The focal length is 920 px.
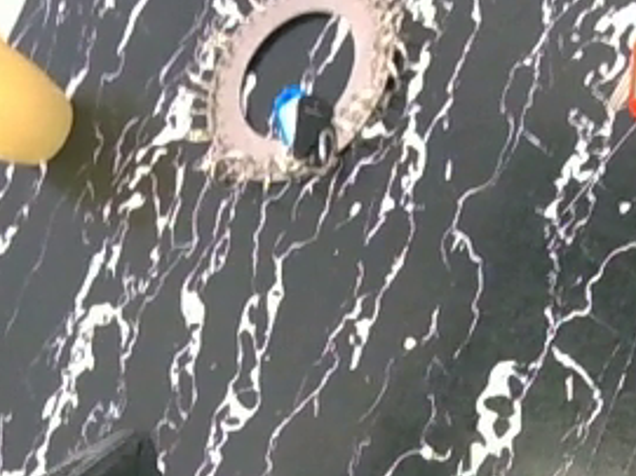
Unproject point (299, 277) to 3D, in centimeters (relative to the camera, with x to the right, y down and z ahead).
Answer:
(-1.0, 2.3, 52.5)

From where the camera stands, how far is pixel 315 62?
579 mm

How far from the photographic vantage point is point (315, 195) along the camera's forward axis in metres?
0.540

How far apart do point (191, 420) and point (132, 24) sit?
0.314 meters

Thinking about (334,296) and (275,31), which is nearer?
(334,296)

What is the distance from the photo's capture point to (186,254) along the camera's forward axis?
58.5 cm

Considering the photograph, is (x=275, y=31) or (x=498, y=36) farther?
(x=275, y=31)

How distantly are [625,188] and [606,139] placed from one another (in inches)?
1.16

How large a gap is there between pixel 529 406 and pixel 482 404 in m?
0.024

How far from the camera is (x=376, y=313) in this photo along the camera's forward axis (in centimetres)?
48.4

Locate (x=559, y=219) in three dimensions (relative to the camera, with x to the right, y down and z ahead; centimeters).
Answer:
(11.7, -0.9, 44.0)

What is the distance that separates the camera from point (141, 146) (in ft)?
2.125

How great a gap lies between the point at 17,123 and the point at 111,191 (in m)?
0.081

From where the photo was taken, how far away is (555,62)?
0.475 m

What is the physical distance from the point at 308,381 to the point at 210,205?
0.147 m

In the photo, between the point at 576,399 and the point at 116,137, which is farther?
the point at 116,137

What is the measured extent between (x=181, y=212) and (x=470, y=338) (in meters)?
0.233

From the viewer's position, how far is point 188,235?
1.936 feet

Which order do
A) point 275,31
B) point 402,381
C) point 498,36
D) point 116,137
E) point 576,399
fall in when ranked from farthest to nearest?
point 116,137 > point 275,31 > point 498,36 > point 402,381 > point 576,399

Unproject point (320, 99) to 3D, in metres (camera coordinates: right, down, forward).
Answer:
(0.003, -0.082, 0.564)

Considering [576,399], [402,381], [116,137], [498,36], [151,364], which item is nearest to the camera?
[576,399]

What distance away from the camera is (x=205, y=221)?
0.586 metres

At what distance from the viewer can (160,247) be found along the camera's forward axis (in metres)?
0.601
